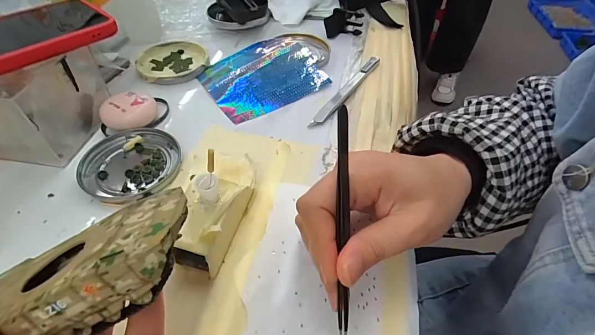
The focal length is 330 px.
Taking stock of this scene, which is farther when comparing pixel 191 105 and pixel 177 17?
pixel 177 17

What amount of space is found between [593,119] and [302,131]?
8.65 inches

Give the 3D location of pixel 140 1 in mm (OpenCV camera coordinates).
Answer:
(-188, -199, 392)

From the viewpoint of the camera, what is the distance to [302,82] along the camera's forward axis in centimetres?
36.0

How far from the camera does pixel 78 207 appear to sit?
0.25 metres

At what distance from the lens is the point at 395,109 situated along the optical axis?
336mm

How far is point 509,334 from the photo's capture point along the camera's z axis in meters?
0.24

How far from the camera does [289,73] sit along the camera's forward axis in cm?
36.6

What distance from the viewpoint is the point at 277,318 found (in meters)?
0.20

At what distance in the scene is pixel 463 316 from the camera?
0.33m

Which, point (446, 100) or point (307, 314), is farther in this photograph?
point (446, 100)

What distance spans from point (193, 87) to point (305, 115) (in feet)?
0.43

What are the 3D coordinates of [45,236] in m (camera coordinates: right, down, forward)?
(-0.181, 0.049, 0.234)

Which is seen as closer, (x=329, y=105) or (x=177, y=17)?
(x=329, y=105)

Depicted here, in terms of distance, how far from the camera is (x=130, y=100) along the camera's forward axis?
11.89 inches

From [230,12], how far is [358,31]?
170 millimetres

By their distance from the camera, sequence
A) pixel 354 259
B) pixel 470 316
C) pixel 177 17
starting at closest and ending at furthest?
1. pixel 354 259
2. pixel 470 316
3. pixel 177 17

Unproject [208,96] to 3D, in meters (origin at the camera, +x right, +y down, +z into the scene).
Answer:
(-0.095, -0.076, 0.347)

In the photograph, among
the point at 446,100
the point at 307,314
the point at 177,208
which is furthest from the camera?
the point at 446,100

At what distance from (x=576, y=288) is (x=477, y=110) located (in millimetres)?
151

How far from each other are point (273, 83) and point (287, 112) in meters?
0.05

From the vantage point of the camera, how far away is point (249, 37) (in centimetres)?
44.4

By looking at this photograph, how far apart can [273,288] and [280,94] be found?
0.690ft
